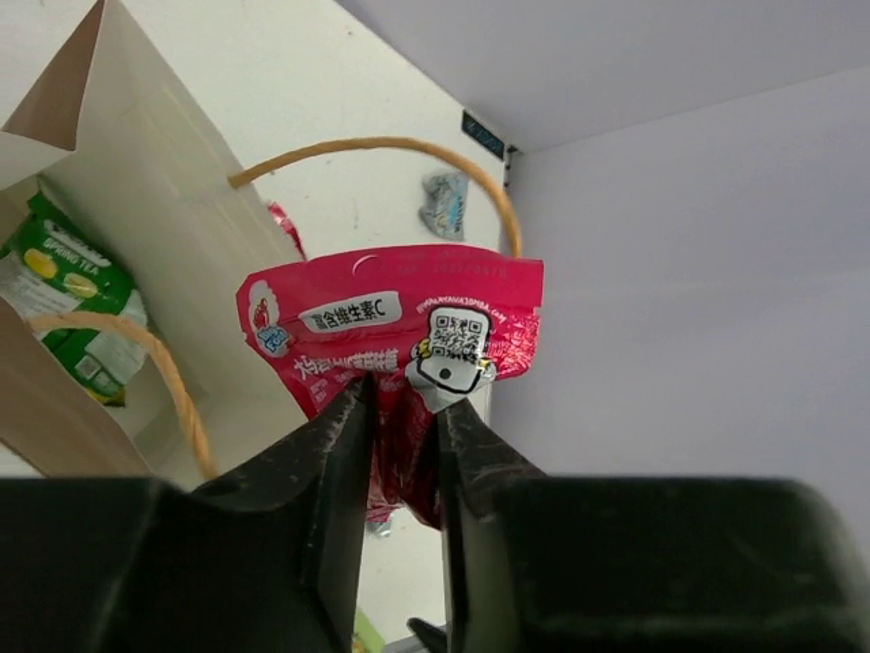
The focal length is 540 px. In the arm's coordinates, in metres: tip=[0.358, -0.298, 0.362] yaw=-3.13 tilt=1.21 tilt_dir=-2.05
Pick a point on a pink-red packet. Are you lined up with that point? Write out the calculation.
Pink-red packet: pixel (437, 320)
Spot straight below the gripper: (33, 383)
Gap right in the image ≈ -0.015 m (measured in the arm's xy plane; from this camera angle, the point appears right of the landing spot)
Gap up in the image ≈ 0.017 m
Image right, in the arm's axes = (cos(yaw), sin(yaw)) = (cos(-3.13), sin(-3.13)) = (-1.000, -0.012)
Image up, in the arm's axes = (-sin(yaw), cos(yaw)) = (0.012, -1.000)
Move = gap right · image right + gap up · image up = -0.015 · (-1.000, -0.012) + 0.017 · (0.012, -1.000) = (0.015, -0.017) m
Goal = tip + move = (0.358, -0.298) + (0.015, -0.017) = (0.373, -0.315) m
Distance to move = √(0.015² + (-0.017)²) = 0.023 m
Lined up (within 0.02 m)? 0.023 ≥ 0.02, so no
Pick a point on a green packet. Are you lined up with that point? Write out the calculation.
Green packet: pixel (56, 272)
Spot straight below the gripper: (33, 383)
Gap right in the image ≈ -0.014 m (measured in the arm's xy plane; from this camera angle, the point appears right of the landing spot)
Gap up in the image ≈ 0.065 m
Image right, in the arm's axes = (cos(yaw), sin(yaw)) = (cos(-3.13), sin(-3.13)) = (-1.000, -0.012)
Image up, in the arm's axes = (-sin(yaw), cos(yaw)) = (0.012, -1.000)
Move = gap right · image right + gap up · image up = -0.014 · (-1.000, -0.012) + 0.065 · (0.012, -1.000) = (0.015, -0.065) m
Goal = tip + move = (0.358, -0.298) + (0.015, -0.065) = (0.373, -0.363) m
Distance to move = √(0.015² + (-0.065)²) = 0.067 m
Lined up (within 0.02 m)? 0.067 ≥ 0.02, so no
